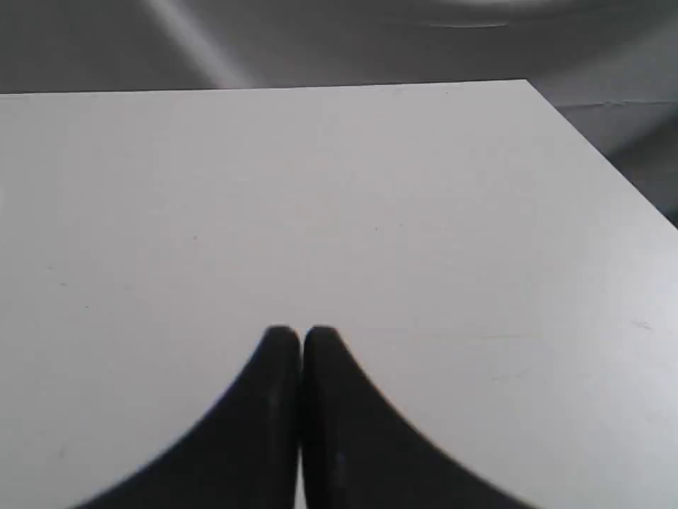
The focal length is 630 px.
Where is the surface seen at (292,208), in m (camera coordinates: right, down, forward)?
(-0.035, -0.034, 0.470)

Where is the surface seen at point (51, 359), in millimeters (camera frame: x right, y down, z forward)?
(-153, 56, 331)

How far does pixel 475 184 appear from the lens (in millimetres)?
522

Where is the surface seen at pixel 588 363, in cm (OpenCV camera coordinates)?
(13.8, 6.1, 36.5)

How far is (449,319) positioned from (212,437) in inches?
12.46

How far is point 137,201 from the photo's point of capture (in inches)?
18.27

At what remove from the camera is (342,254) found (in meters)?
0.429

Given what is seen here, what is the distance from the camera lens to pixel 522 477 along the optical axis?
300mm

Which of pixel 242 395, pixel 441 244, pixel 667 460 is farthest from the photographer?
pixel 441 244

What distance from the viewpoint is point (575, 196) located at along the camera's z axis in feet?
1.699

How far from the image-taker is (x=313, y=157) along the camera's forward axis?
0.538m

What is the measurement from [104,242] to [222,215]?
0.277ft

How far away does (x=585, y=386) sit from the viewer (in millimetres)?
351

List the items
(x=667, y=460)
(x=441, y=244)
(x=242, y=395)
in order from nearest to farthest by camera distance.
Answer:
(x=242, y=395)
(x=667, y=460)
(x=441, y=244)

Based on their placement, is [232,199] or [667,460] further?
[232,199]

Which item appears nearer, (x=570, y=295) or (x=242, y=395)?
(x=242, y=395)

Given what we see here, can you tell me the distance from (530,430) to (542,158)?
31.1 centimetres

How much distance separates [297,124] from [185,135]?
104 millimetres

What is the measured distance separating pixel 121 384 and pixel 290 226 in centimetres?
17.4

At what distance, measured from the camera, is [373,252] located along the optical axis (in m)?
0.434

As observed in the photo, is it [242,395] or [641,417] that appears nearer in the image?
[242,395]

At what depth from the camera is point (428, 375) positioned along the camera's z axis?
346 millimetres

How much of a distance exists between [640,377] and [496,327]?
7.8 centimetres
